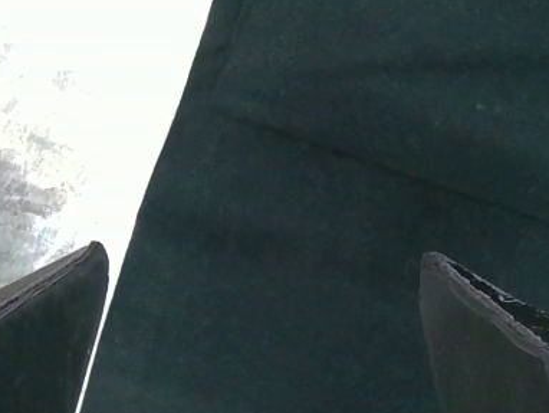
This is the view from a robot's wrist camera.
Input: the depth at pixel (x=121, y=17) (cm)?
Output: 21.4 cm or so.
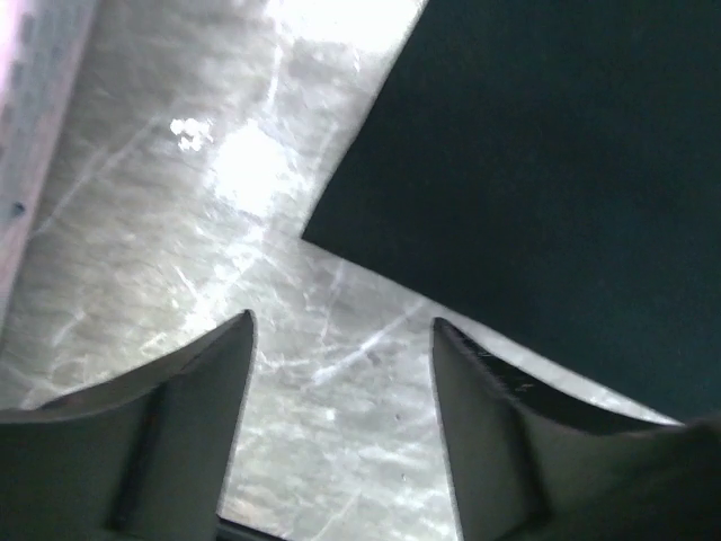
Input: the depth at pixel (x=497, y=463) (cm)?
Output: 7.6 cm or so.
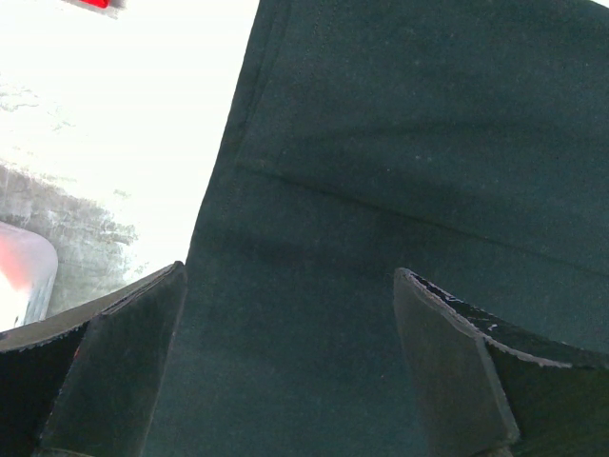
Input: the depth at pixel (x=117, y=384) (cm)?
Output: 9.5 cm or so.
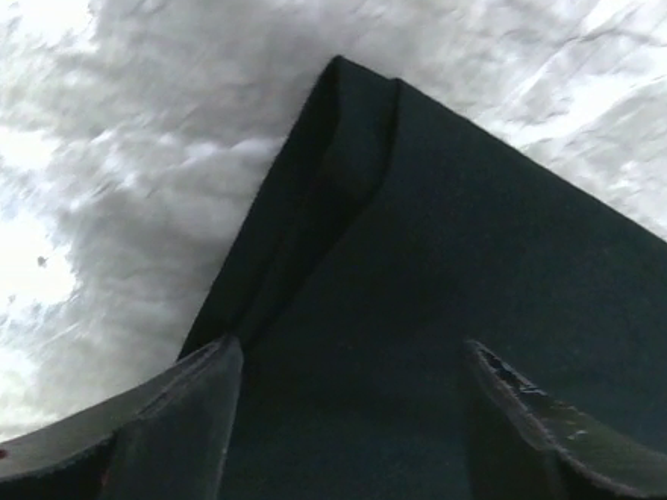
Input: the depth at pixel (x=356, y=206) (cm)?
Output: 14.8 cm or so.
